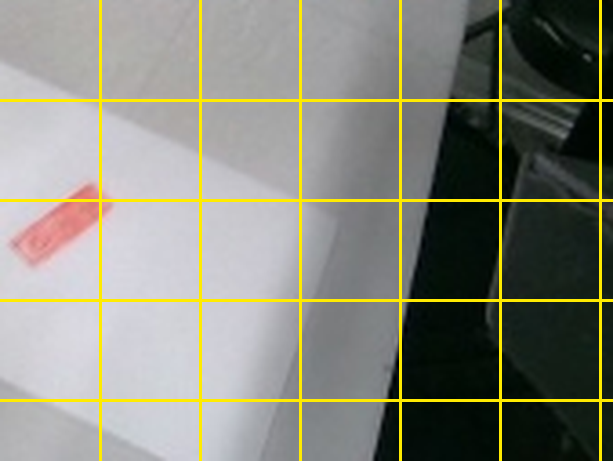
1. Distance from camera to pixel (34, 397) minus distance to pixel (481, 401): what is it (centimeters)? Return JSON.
{"value_cm": -6.6}
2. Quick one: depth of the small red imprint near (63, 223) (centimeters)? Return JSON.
{"value_cm": 23.4}
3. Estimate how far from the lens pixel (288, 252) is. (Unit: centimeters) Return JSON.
{"value_cm": 26.1}
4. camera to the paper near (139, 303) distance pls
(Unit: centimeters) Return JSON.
{"value_cm": 22.8}
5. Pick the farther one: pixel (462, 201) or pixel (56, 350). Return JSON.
{"value": "pixel (462, 201)"}
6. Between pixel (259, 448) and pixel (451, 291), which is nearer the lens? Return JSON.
{"value": "pixel (259, 448)"}
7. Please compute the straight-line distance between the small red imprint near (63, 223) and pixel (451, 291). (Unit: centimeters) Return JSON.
{"value_cm": 14.2}
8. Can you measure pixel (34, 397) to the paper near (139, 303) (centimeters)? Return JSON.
{"value_cm": 4.4}
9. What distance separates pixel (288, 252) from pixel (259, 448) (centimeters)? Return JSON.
{"value_cm": 6.9}
